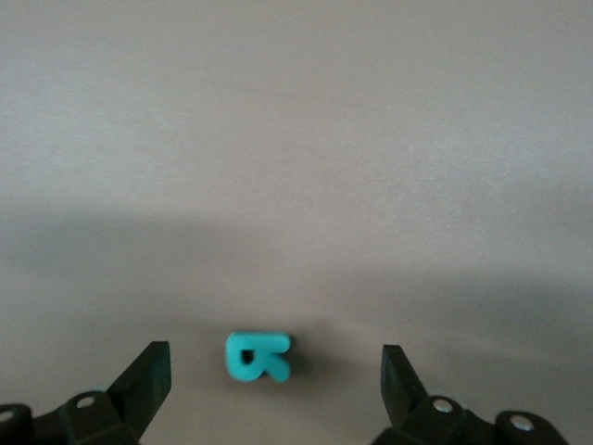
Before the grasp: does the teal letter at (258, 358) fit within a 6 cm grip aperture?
yes

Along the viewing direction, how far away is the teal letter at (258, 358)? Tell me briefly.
The z-distance from the camera to the teal letter at (258, 358) is 19 cm.

